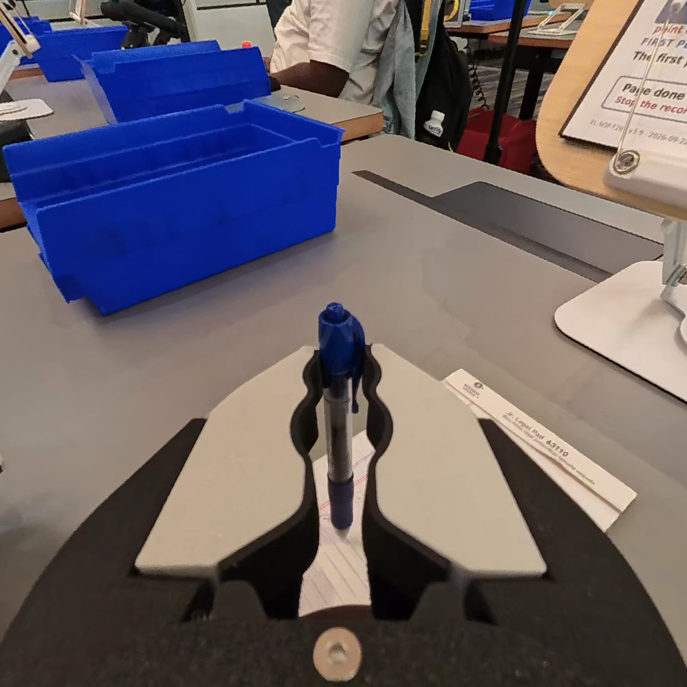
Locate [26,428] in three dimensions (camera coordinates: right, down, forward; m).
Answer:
(-0.218, 0.061, 0.267)

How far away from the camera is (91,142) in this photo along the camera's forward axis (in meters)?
0.461

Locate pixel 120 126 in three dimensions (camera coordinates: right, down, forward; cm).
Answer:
(-25.0, -23.8, 47.2)

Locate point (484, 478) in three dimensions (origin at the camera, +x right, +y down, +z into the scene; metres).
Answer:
(0.028, 0.028, 0.076)

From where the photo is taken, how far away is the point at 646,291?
0.356 metres

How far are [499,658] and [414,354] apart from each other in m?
0.271

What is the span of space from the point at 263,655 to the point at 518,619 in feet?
0.117

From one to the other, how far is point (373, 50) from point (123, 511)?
1345 millimetres

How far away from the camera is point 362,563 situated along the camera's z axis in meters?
0.188

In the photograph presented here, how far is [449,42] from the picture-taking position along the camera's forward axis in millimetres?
1317

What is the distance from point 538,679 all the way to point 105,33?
168.7cm

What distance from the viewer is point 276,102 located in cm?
74.0

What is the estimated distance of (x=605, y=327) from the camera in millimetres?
321

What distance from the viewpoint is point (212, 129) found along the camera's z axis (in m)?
0.532

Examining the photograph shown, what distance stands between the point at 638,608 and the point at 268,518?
59 millimetres

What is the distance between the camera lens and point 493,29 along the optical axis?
234.0cm

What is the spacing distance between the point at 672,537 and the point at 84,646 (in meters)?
0.258

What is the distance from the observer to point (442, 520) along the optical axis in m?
0.068
